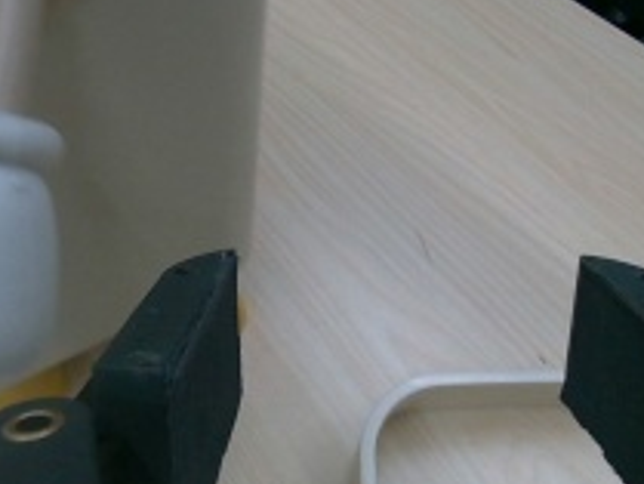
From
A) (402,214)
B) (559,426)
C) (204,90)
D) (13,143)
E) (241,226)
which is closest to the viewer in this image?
(13,143)

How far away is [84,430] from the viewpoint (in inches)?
2.57

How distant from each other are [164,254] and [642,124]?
15.01 inches

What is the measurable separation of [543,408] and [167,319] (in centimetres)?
27.1

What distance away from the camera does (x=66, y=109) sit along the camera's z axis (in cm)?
16.5

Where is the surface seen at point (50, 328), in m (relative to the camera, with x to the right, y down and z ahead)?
(-0.049, 0.016, 0.122)

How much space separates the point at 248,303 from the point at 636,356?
274 mm

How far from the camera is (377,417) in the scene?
268mm

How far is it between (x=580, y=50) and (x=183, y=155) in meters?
0.430

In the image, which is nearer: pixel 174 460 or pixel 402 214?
pixel 174 460

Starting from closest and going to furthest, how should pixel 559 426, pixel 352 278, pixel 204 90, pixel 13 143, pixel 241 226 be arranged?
pixel 13 143, pixel 204 90, pixel 241 226, pixel 559 426, pixel 352 278

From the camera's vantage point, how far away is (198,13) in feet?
0.560

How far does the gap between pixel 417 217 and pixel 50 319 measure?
0.957 ft

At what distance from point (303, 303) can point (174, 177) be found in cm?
15.2

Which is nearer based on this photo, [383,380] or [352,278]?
[383,380]

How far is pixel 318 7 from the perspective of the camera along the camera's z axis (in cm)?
54.4

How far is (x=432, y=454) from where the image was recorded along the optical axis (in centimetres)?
29.4

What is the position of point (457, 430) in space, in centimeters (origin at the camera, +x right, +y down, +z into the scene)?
(6.2, 8.6, 30.2)

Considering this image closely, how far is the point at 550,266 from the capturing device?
1.224ft

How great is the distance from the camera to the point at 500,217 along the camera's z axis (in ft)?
1.302

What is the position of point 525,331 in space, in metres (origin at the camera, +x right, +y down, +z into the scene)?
(0.105, 0.046, 0.342)

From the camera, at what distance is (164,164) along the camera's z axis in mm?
200

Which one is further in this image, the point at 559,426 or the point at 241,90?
the point at 559,426
